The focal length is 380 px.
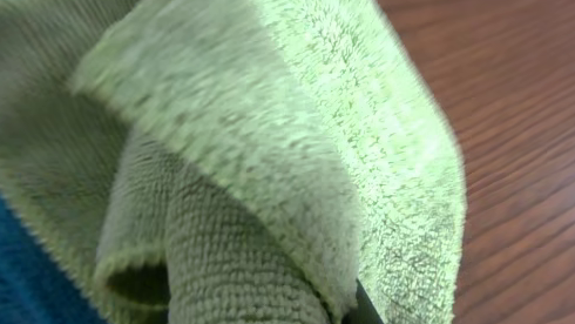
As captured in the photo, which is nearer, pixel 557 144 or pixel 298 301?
pixel 298 301

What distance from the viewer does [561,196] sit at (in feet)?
0.706

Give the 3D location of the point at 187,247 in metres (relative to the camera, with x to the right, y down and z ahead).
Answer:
(-0.020, 0.017, 0.080)

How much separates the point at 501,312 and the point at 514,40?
0.533 feet

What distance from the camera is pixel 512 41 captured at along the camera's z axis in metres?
0.223

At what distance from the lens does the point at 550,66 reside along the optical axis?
229 millimetres

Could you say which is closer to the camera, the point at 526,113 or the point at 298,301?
the point at 298,301

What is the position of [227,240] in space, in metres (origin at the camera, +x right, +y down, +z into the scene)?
(-0.012, 0.016, 0.080)

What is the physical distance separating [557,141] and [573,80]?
0.048 meters

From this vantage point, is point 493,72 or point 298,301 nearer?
point 298,301

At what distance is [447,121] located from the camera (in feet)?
0.661

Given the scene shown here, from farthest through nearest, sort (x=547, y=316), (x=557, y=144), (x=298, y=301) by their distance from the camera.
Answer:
1. (x=557, y=144)
2. (x=547, y=316)
3. (x=298, y=301)

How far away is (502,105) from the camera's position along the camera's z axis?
0.701 feet

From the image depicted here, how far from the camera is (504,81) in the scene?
0.712 feet

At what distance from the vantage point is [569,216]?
214 millimetres

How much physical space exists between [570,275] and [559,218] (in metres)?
0.033

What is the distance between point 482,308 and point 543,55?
163mm

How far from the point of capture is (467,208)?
0.197m

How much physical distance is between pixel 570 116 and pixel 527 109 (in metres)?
0.037

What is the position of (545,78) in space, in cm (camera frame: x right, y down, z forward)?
(16.4, -5.4, 22.7)

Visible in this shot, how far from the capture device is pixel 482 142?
0.206m

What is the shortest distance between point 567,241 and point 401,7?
169 millimetres

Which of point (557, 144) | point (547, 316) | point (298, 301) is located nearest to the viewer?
point (298, 301)
